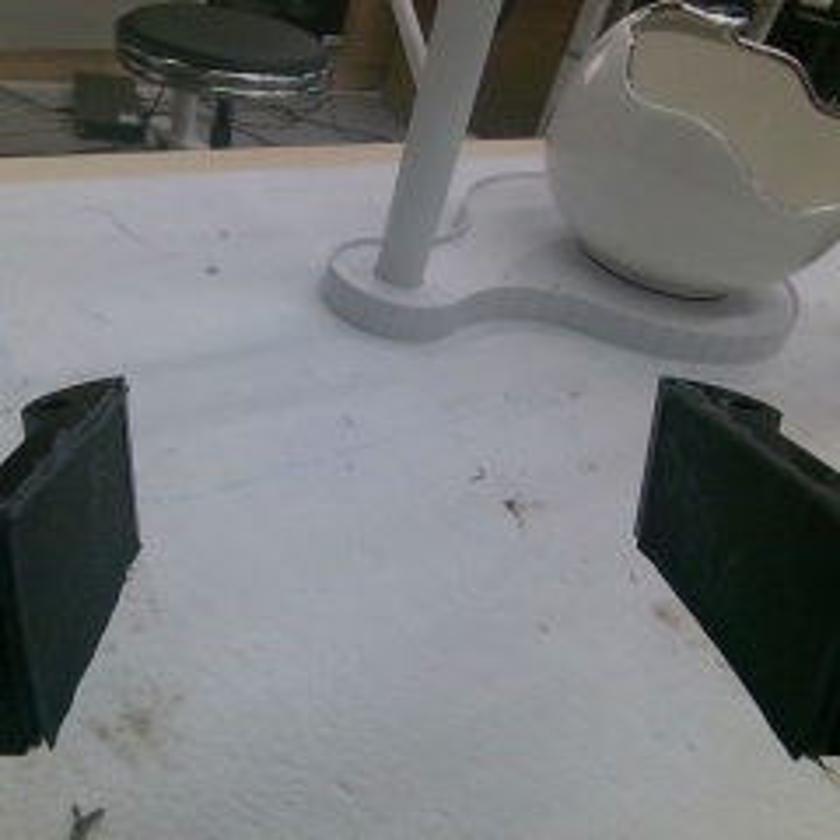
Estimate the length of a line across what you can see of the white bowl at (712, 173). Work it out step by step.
True size ≈ 12.5 cm
Edges: (563, 91), (839, 237)
Size in pixels = sqrt((839 - 563)^2 + (237 - 91)^2) = 312 px
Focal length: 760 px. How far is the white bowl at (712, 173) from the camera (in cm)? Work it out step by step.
Distance = focal length * true size / size in pixels = 760 * 12.5 / 312 = 30.4 cm
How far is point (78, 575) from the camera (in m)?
0.083
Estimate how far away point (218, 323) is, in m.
0.281
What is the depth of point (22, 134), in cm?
192.3
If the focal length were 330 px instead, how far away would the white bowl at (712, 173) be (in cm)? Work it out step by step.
Distance = focal length * true size / size in pixels = 330 * 12.5 / 312 = 13.2 cm
